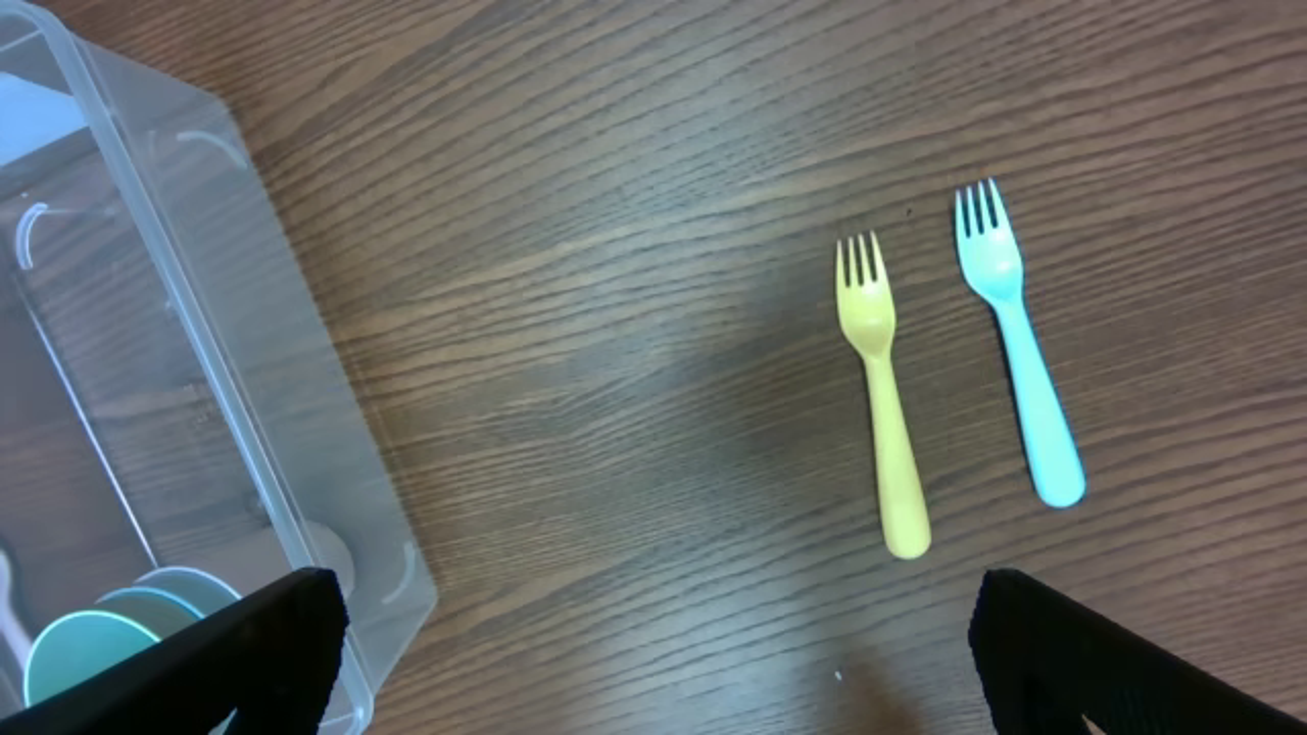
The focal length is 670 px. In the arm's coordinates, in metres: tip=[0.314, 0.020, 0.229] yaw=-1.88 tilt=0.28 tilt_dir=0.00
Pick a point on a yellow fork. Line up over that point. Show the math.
Yellow fork: pixel (864, 299)
Going straight down, the gripper lands at: (692, 359)
Offset right in the image ≈ 0.079 m
Offset up in the image ≈ 0.032 m
Image right, in the arm's axes = (cos(yaw), sin(yaw)) = (cos(-1.88), sin(-1.88)) = (-0.304, -0.953)
Image up, in the arm's axes = (-sin(yaw), cos(yaw)) = (0.953, -0.304)
Move = offset right × image right + offset up × image up = 0.079 × (-0.304, -0.953) + 0.032 × (0.953, -0.304) = (0.006, -0.085) m
Target = tip + move = (0.314, 0.020) + (0.006, -0.085) = (0.320, -0.065) m
Distance to move = √(0.006² + (-0.085)²) = 0.085 m
Lined up to begin with (within 0.02 m)? 0.085 ≥ 0.02, so no
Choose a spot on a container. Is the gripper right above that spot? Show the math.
Container: pixel (188, 448)
Going straight down, the gripper lands at: (692, 359)
Offset right in the image ≈ -0.283 m
Offset up in the image ≈ -0.057 m
Image right, in the arm's axes = (cos(yaw), sin(yaw)) = (cos(-1.88), sin(-1.88)) = (-0.304, -0.953)
Image up, in the arm's axes = (-sin(yaw), cos(yaw)) = (0.953, -0.304)
Move = offset right × image right + offset up × image up = -0.283 × (-0.304, -0.953) + (-0.057) × (0.953, -0.304) = (0.032, 0.287) m
Target = tip + move = (0.314, 0.020) + (0.032, 0.287) = (0.346, 0.307) m
Distance to move = √(0.032² + 0.287²) = 0.289 m
Lined up (within 0.02 m)? 0.289 ≥ 0.02, so no
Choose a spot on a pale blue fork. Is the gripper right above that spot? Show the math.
Pale blue fork: pixel (987, 241)
Going straight down, the gripper lands at: (692, 359)
Offset right in the image ≈ 0.132 m
Offset up in the image ≈ 0.058 m
Image right, in the arm's axes = (cos(yaw), sin(yaw)) = (cos(-1.88), sin(-1.88)) = (-0.304, -0.953)
Image up, in the arm's axes = (-sin(yaw), cos(yaw)) = (0.953, -0.304)
Move = offset right × image right + offset up × image up = 0.132 × (-0.304, -0.953) + 0.058 × (0.953, -0.304) = (0.015, -0.143) m
Target = tip + move = (0.314, 0.020) + (0.015, -0.143) = (0.329, -0.123) m
Distance to move = √(0.015² + (-0.143)²) = 0.144 m
Lined up (within 0.02 m)? 0.144 ≥ 0.02, so no
